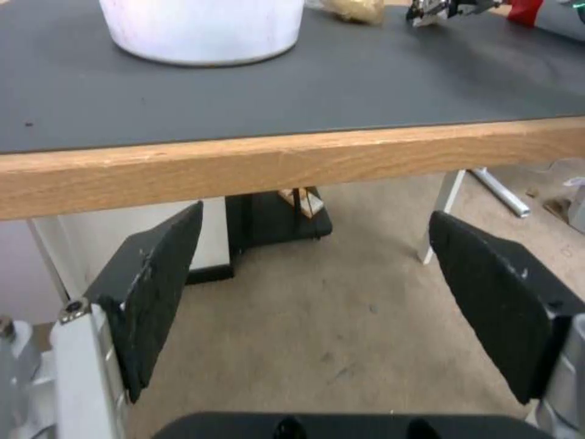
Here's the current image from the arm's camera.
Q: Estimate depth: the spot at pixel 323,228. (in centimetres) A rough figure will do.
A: about 125 centimetres
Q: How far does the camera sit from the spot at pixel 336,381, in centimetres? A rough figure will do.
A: about 89 centimetres
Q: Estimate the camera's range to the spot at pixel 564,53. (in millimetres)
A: about 368 millimetres
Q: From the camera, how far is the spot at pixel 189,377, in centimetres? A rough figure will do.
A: about 88 centimetres
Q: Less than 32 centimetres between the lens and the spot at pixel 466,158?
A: yep
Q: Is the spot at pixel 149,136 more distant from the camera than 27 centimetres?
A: nope
